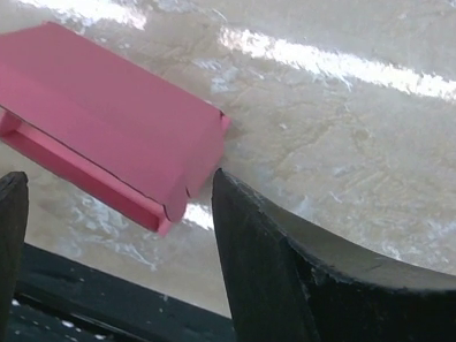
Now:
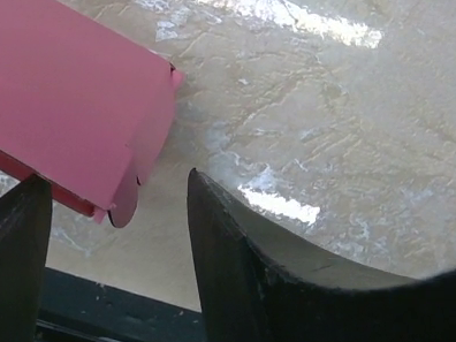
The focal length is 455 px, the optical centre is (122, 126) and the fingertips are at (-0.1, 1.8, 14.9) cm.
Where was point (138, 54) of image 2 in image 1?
[195, 103]
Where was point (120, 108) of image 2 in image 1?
[177, 141]
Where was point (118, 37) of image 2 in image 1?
[180, 90]
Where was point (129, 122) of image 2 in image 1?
[183, 151]
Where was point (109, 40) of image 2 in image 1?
[173, 93]
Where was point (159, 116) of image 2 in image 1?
[209, 149]
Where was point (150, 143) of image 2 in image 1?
[199, 166]
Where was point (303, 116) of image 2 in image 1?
[335, 155]
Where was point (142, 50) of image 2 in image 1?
[199, 100]
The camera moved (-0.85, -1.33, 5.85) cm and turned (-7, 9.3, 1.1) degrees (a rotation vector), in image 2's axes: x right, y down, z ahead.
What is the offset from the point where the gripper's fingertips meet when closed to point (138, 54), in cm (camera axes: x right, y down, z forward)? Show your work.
Same point in image 1: (195, 103)
Lens distortion: small
With the camera's turn undone = (195, 103) rotated by (7, -9.3, -1.1) degrees = (120, 46)
Disparity in x = 120 - 138 = -18 px
Pixels from centre = 120 - 122 = -2 px
Depth = (focal length * move right - pixels from centre * move ahead) / disparity = (455 * (-0.85) - (-2) * 5.85) / (-18) = (-386.75 - (-11.7)) / (-18) = -375.05 / (-18) = 20.8 cm
Right of the camera = (x - centre x) * depth / focal length = (138 - 122) * 20.8 / 455 = 0.7 cm
Down from the camera = (y - centre y) * depth / focal length = (54 - 126) * 20.8 / 455 = -3.3 cm
Offset = (right, down, depth) - fingertips = (0.7, -3.3, 20.8) - (-0.1, 1.8, 14.9) = (0.8, -5.1, 5.9) cm
Is that point where the fingertips would close? no
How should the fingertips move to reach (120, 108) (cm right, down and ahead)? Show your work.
Same point in image 1: (177, 141)
Lens distortion: small
With the camera's turn undone = (177, 141) rotated by (7, -9.3, -1.1) degrees = (103, 85)
Disparity in y = 85 - 108 = -23 px
Pixels from centre = 85 - 126 = -41 px
Depth = (focal length * move down - pixels from centre * move ahead) / disparity = (455 * (-1.33) - (-41) * 5.85) / (-23) = (-605.15 - (-239.85)) / (-23) = -365.3 / (-23) = 15.9 cm
Right of the camera = (x - centre x) * depth / focal length = (120 - 122) * 15.9 / 455 = -0.1 cm
Down from the camera = (y - centre y) * depth / focal length = (108 - 126) * 15.9 / 455 = -0.6 cm
Offset = (right, down, depth) - fingertips = (-0.1, -0.6, 15.9) - (-0.1, 1.8, 14.9) = (0.0, -2.4, 1.0) cm
Is that point where the fingertips would close? no
